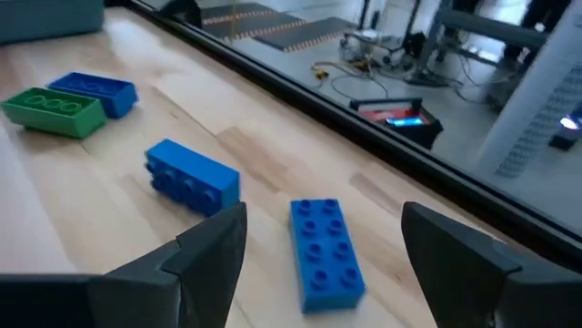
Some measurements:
farther from lens, the blue brick at (196, 181) or the blue block at (332, 286) = the blue brick
width across the blue block at (332, 286) = 0.032 m
longest extent of the blue block at (332, 286) = 0.065 m
range to the green brick at (55, 112) = 0.240 m
measured distance the blue block at (332, 286) to the green brick at (55, 112) = 0.257 m
